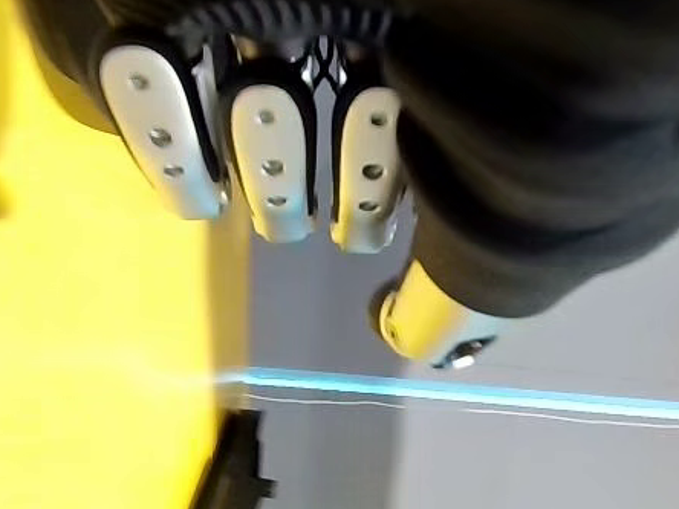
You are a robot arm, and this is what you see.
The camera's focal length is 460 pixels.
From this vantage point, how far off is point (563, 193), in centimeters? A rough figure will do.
Point (563, 193) sits about 7 centimeters away.

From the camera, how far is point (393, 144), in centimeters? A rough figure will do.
Roughly 11 centimeters from the viewpoint.

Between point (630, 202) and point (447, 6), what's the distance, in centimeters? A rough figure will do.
My estimate is 4 centimeters.

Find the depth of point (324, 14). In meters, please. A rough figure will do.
Estimated at 0.09 meters.

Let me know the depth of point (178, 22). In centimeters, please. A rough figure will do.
Approximately 9 centimeters.

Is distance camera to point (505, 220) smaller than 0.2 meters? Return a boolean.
True

